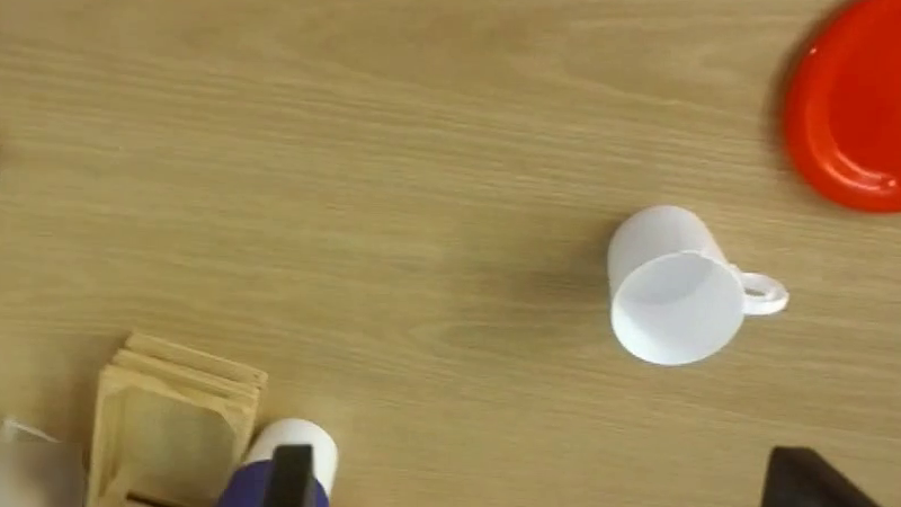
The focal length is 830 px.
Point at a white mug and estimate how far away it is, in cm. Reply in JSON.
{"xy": [687, 296], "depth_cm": 47.8}
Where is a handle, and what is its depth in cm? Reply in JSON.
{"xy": [767, 296], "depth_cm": 48.9}
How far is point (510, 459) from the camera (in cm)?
65.7
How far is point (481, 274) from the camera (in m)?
0.575
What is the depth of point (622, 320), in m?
0.492
